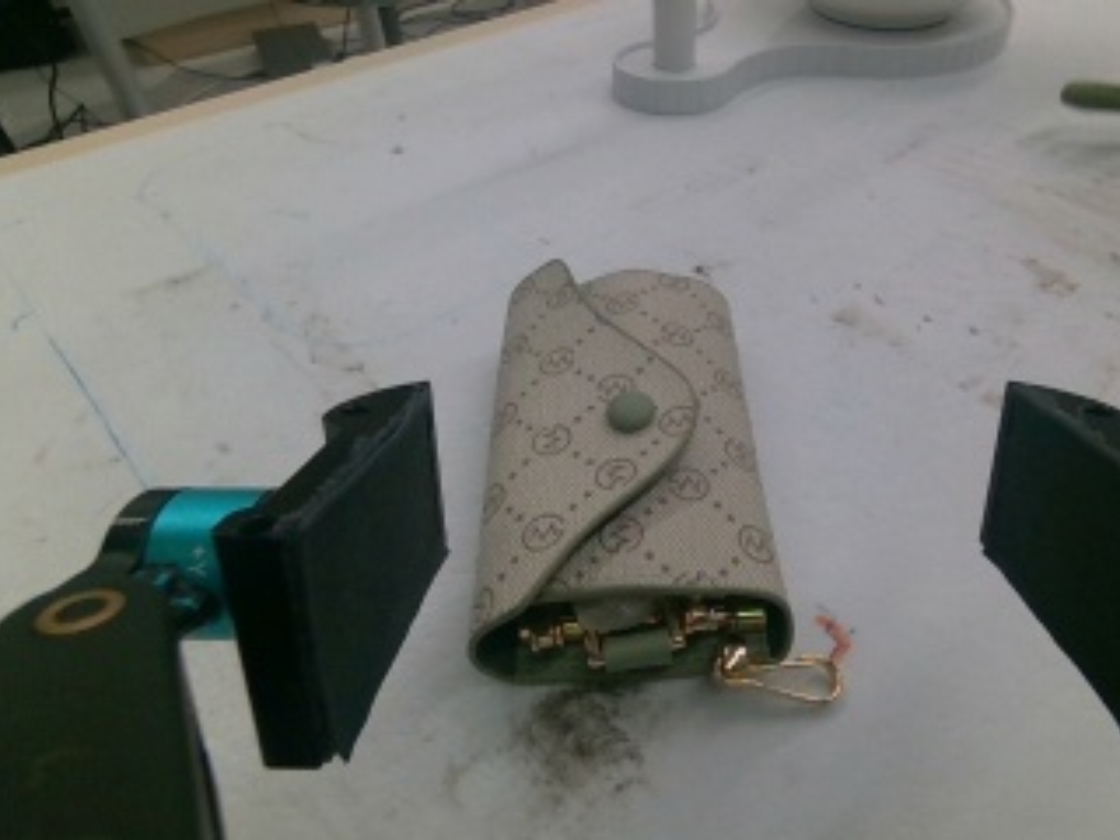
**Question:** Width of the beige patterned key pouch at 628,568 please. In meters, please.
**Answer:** Just about 0.056 meters.

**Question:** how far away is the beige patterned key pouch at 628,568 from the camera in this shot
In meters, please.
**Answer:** Around 0.142 meters.

